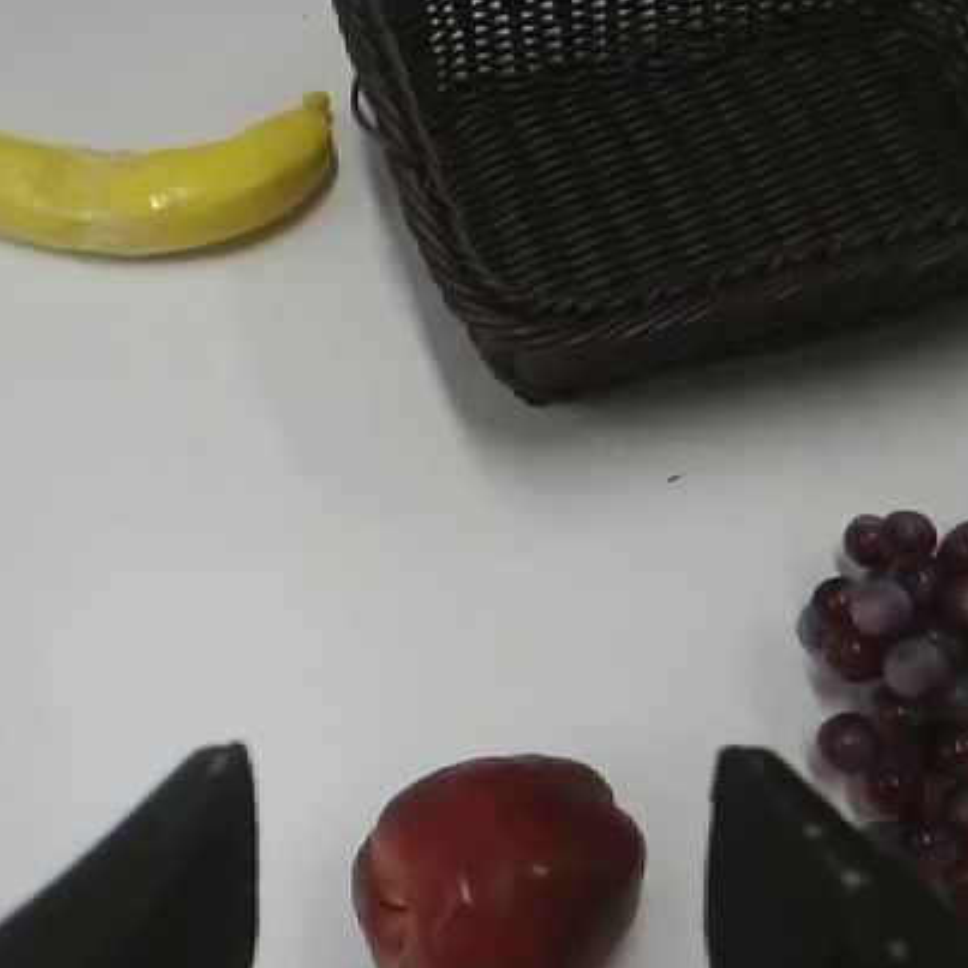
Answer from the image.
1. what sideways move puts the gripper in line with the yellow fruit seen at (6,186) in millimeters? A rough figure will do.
Centering the tool tip on the yellow fruit seen at (6,186) calls for a sideways translation of 173mm left.
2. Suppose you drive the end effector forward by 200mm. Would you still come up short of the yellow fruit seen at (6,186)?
Yes.
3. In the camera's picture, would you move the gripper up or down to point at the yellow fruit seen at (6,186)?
For pointing at the yellow fruit seen at (6,186), the required shift in the wrist image is up.
